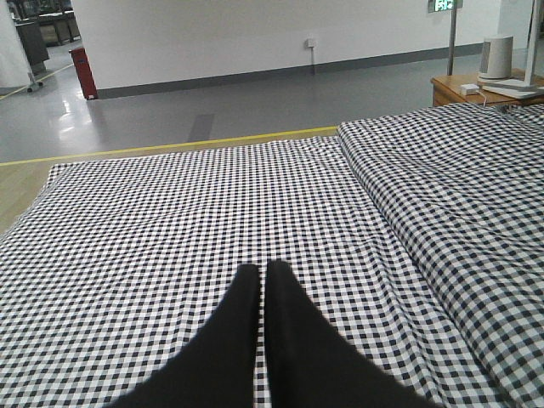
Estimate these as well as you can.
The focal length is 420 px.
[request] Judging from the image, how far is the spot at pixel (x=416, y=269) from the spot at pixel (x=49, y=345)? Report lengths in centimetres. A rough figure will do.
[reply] 67 cm.
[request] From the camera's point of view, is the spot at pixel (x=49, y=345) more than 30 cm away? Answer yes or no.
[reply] Yes.
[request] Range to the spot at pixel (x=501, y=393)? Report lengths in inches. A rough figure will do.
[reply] 22 in.
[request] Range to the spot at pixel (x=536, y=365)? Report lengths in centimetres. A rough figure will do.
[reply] 51 cm.
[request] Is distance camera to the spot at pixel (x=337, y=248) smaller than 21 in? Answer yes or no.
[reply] No.
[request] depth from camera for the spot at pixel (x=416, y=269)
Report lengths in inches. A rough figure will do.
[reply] 31 in.
